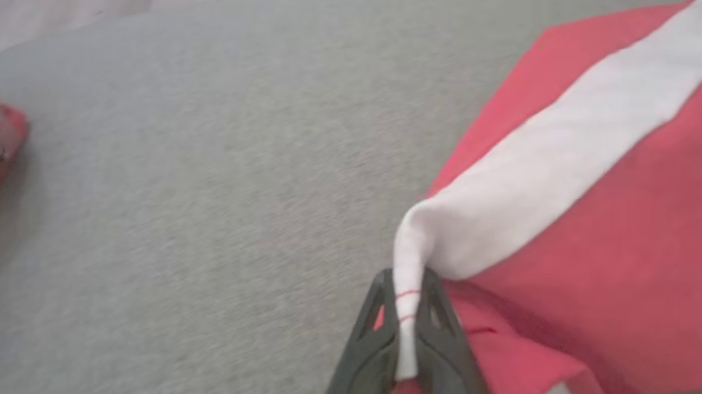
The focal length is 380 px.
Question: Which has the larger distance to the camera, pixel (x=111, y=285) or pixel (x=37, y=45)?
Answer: pixel (x=37, y=45)

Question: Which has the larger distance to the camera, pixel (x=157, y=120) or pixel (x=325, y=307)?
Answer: pixel (x=157, y=120)

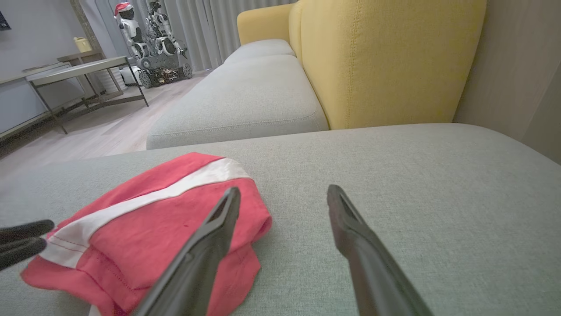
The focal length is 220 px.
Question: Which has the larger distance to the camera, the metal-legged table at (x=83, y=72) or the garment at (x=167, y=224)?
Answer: metal-legged table

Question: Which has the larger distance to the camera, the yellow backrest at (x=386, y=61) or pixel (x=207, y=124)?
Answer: pixel (x=207, y=124)

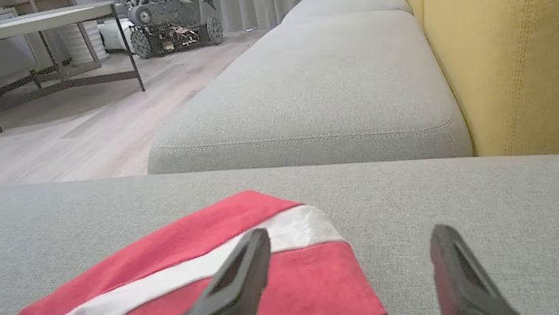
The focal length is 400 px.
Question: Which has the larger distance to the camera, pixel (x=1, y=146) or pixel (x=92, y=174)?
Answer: pixel (x=1, y=146)

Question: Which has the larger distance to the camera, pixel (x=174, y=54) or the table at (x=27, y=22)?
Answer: pixel (x=174, y=54)

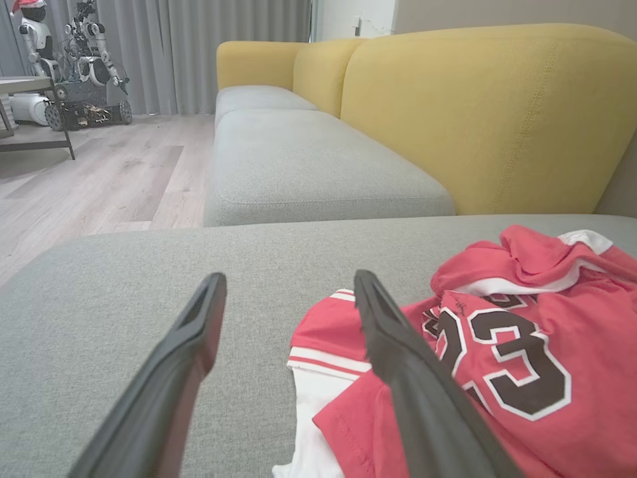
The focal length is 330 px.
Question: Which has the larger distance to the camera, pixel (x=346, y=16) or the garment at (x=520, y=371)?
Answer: pixel (x=346, y=16)

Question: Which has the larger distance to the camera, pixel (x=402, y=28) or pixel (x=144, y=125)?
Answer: pixel (x=144, y=125)

